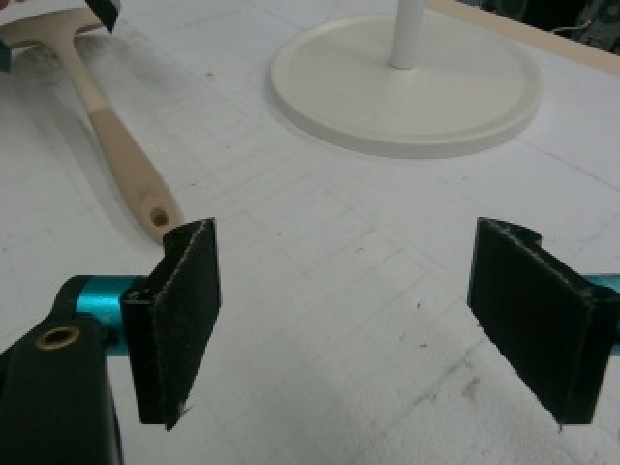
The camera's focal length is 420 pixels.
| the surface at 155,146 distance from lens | 11.3 in |
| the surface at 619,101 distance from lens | 12.2 in |
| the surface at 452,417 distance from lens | 6.4 in |
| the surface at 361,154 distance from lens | 10.8 in |
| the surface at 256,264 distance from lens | 8.5 in |
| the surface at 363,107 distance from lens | 11.6 in |
